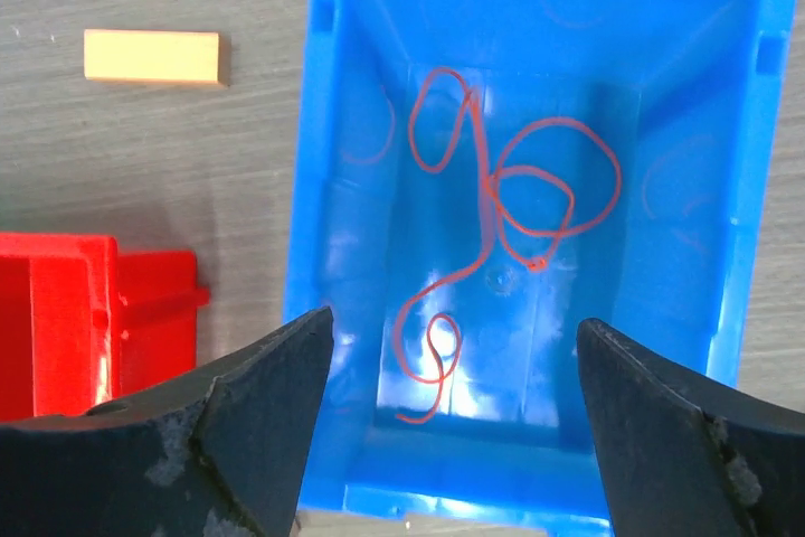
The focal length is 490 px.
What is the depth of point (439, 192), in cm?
26.4
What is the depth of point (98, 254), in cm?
19.8
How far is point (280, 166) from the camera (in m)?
0.271
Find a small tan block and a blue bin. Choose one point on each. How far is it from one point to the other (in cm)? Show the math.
Small tan block: pixel (129, 55), depth ≈ 25.8 cm
Blue bin: pixel (662, 69), depth ≈ 22.2 cm
Gap across the image ≈ 27.3 cm
Depth gap = 25.8 − 22.2 = 3.6 cm
Straight-line distance = √(gap across the image² + depth gap²) = √(27.3² + 3.6²) = 27.5 cm
